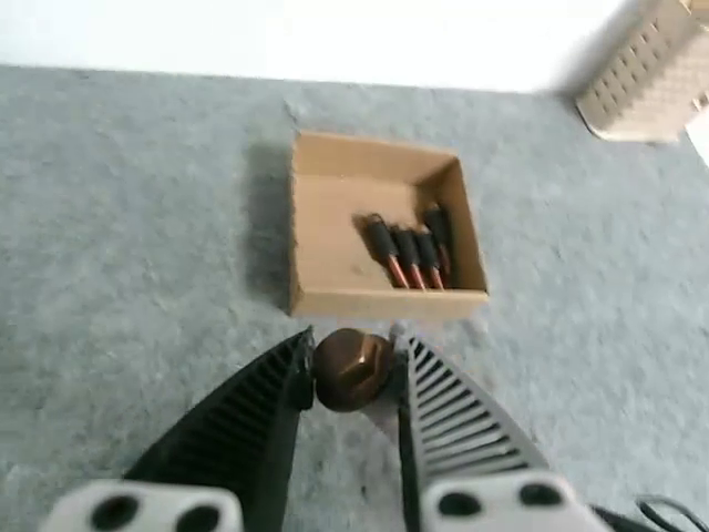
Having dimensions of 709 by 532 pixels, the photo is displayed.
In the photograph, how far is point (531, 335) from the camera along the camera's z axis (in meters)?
0.45

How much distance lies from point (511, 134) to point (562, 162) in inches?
2.64

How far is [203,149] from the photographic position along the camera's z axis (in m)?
0.46

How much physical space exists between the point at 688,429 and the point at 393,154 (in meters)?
0.36

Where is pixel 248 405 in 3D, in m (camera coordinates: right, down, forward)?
(-0.021, 0.028, 0.101)

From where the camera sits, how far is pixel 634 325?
48.9 cm

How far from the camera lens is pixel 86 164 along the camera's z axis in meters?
0.42

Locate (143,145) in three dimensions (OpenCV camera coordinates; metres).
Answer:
(-0.185, -0.105, 0.441)

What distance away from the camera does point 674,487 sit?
416 millimetres

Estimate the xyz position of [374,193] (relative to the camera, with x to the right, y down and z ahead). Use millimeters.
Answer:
(21, -69, 482)

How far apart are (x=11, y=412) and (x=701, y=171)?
772 mm

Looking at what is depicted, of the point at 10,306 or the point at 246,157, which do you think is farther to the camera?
the point at 246,157

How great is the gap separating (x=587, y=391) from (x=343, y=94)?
378 mm

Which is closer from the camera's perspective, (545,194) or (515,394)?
(515,394)

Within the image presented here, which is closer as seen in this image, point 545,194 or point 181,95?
point 181,95

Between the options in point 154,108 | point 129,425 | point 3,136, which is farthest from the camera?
point 154,108

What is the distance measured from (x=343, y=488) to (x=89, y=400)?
181 millimetres

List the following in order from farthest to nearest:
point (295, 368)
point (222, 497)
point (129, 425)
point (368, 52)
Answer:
point (368, 52) → point (129, 425) → point (295, 368) → point (222, 497)

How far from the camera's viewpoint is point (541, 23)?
0.54 meters

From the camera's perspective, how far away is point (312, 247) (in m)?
0.43

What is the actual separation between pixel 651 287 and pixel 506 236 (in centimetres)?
16.5

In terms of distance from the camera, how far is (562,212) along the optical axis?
0.54 meters

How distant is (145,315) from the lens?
14.53 inches
